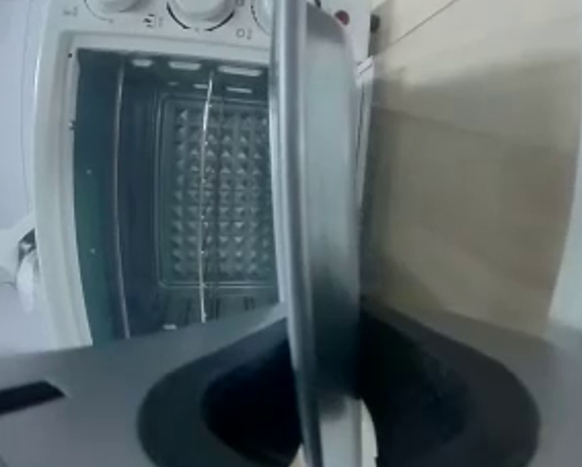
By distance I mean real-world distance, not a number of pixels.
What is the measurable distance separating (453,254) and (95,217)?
0.289m

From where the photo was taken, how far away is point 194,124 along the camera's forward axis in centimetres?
43.9

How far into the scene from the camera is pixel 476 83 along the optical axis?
0.434ft

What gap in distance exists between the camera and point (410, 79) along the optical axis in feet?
0.624

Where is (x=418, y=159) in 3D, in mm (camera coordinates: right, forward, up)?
(84, 190, 47)

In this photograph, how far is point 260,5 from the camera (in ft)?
0.609

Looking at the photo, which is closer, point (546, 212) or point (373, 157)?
point (546, 212)

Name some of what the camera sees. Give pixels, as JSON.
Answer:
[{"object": "wire rack", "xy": [171, 175]}]

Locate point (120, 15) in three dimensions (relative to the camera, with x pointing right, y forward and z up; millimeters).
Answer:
(-127, 174, 141)

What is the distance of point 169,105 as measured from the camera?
423 mm

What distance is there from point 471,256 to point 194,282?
45.3cm

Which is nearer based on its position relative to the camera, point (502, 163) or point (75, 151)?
point (502, 163)

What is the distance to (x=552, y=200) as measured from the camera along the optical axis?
0.328ft

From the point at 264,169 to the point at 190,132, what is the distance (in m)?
0.124

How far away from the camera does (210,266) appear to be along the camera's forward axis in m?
0.517

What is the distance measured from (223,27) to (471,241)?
21.4 cm

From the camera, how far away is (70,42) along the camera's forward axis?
17.8 centimetres

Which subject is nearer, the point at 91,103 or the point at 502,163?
the point at 502,163
